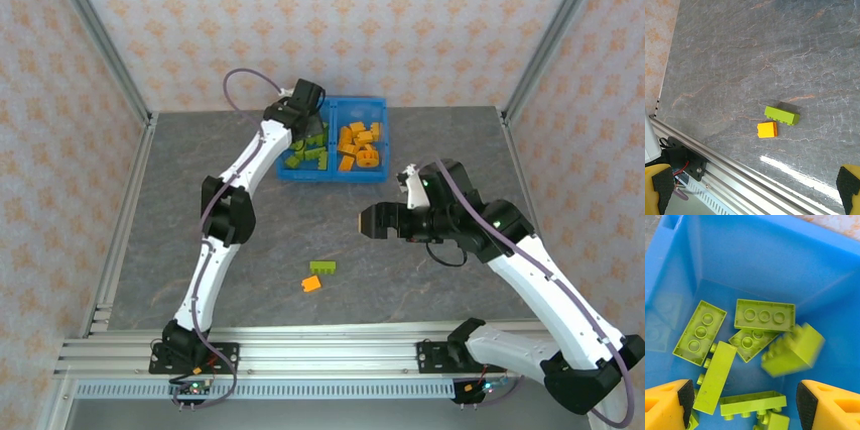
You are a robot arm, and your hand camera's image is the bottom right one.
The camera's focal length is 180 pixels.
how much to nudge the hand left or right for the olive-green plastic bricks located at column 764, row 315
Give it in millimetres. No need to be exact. 20 millimeters to the right.
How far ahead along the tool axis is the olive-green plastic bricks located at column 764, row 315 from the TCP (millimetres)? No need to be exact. 106 millimeters.
